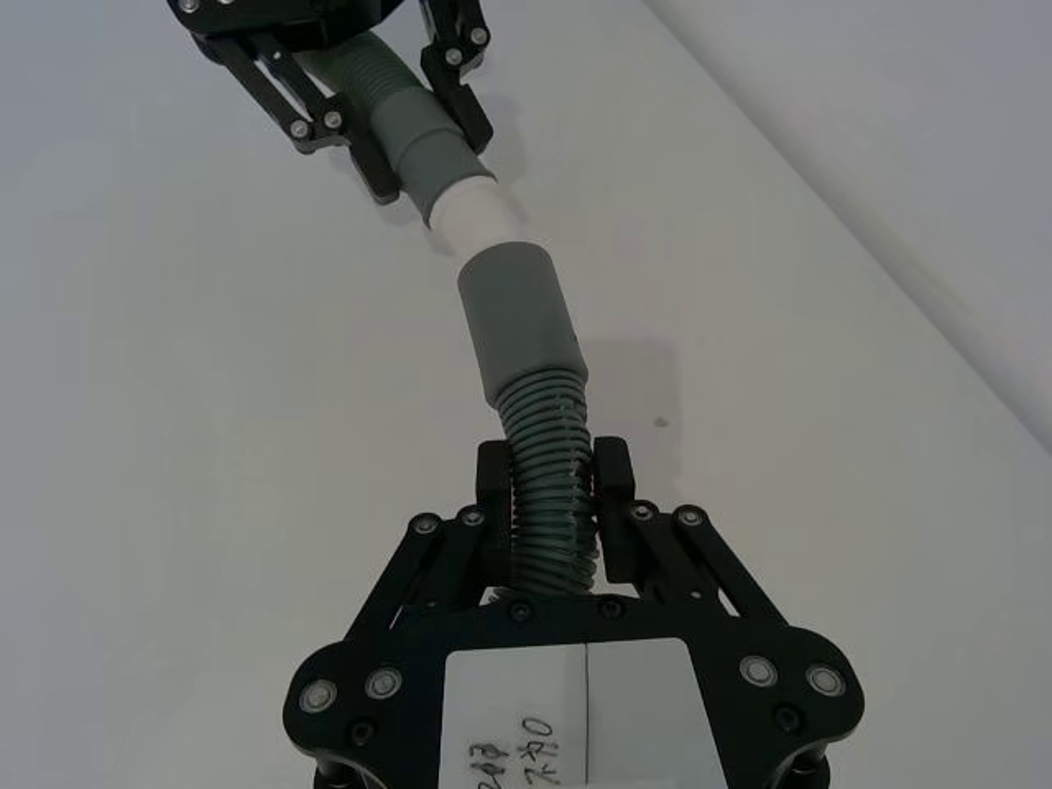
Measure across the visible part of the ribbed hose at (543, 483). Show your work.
Actual size ≈ 1.9 cm
Edge pixels: (513, 486), (588, 480)
Size in the image = sqrt((588 - 513)^2 + (486 - 480)^2) = 75 px
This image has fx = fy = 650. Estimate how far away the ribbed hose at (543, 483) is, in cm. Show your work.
Distance from the camera = focal length * actual size / size in the image = 650 * 1.9 / 75 = 16.5 cm
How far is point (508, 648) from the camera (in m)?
0.105
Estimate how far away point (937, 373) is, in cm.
27.2
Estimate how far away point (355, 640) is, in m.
0.108
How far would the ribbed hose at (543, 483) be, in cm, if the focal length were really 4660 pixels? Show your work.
Distance from the camera = focal length * actual size / size in the image = 4660 * 1.9 / 75 = 118.1 cm
